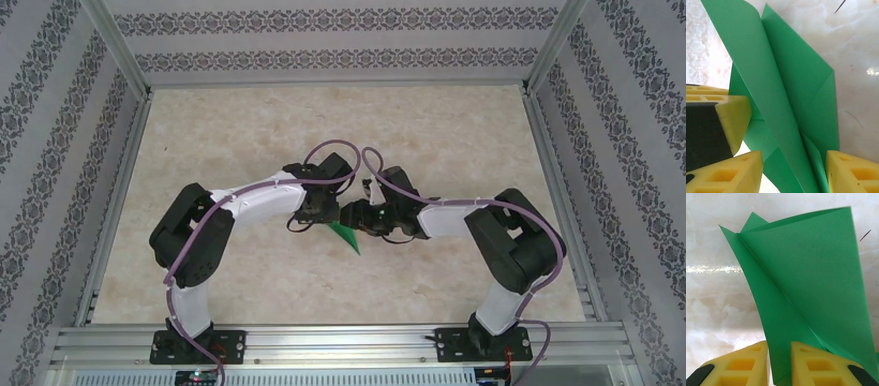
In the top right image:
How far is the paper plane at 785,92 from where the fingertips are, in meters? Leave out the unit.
0.05
